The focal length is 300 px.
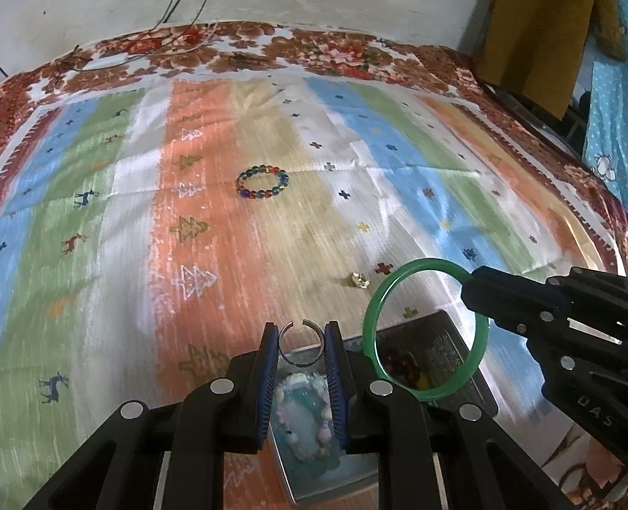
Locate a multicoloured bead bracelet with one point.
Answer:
[262,183]

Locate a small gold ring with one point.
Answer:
[359,278]

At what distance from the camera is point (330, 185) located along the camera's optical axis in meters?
0.375

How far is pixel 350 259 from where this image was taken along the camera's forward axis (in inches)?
12.06

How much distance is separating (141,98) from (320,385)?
615 mm

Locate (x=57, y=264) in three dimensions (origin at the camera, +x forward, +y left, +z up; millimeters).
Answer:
(224, 270, -9)

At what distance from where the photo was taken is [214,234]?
29.3 cm

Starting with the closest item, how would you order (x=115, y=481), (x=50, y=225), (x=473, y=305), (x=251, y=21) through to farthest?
(x=115, y=481) < (x=473, y=305) < (x=50, y=225) < (x=251, y=21)

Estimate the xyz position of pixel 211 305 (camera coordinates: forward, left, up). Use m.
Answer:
(0.242, 0.088, -0.044)

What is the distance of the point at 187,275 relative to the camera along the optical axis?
25.6 centimetres

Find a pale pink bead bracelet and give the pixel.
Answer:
[303,417]

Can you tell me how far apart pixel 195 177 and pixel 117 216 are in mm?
111

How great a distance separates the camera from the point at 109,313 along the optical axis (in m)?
0.209

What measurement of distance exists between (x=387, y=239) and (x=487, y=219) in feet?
0.686

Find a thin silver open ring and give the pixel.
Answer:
[301, 345]

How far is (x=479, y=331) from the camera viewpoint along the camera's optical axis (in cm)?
13.7

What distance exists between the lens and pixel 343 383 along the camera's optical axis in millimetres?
81

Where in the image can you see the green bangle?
(387, 286)

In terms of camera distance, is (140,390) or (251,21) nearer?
(140,390)

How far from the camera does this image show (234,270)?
270 mm

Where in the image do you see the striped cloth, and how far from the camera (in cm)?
(180,251), 27.0 cm

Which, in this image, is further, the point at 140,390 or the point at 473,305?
the point at 140,390

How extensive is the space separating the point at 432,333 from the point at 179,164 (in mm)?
361
